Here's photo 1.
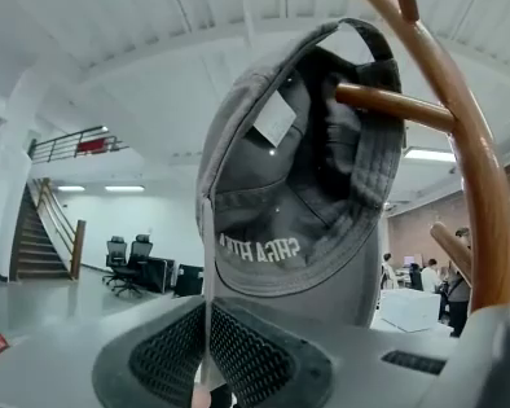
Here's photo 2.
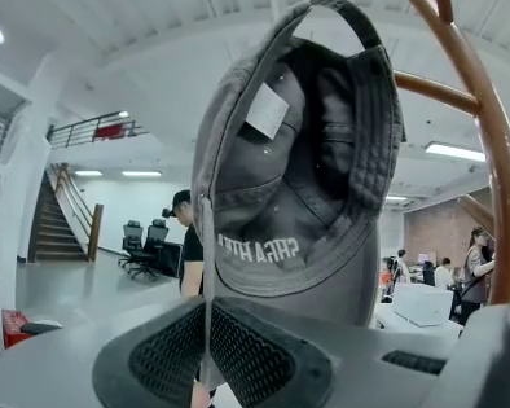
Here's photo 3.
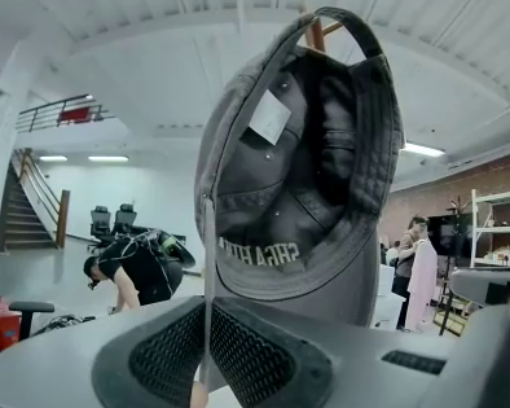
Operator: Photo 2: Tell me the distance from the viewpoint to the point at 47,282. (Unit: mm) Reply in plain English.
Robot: I'd estimate 1653 millimetres.
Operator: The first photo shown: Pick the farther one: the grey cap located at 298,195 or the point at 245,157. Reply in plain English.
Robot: The grey cap located at 298,195 sits farther back.
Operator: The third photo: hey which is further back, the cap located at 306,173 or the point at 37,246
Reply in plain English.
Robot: I think the point at 37,246.
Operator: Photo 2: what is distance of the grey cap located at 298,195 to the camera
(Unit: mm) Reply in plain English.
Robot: 165 millimetres.
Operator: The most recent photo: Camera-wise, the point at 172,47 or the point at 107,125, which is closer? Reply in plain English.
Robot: Going with the point at 172,47.
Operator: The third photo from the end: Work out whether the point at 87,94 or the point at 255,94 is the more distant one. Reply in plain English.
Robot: The point at 87,94 is the farther one.
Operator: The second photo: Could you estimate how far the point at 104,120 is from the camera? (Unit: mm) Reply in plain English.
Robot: About 3768 millimetres from the camera.
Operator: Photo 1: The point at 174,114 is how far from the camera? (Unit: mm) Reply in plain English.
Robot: Estimated at 2103 millimetres.
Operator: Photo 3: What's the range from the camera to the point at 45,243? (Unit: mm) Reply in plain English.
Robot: 2445 millimetres or so.
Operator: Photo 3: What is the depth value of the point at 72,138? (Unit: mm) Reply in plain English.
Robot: Somewhere near 3105 millimetres.
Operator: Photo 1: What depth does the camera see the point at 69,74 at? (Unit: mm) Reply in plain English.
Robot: Maybe 1055 millimetres.
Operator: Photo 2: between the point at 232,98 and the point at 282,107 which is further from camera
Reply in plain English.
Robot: Probably the point at 282,107.
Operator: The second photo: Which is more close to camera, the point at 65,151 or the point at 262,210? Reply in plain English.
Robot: The point at 262,210 is nearer.
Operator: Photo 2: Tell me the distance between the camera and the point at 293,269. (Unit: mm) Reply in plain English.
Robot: Estimated at 152 millimetres.
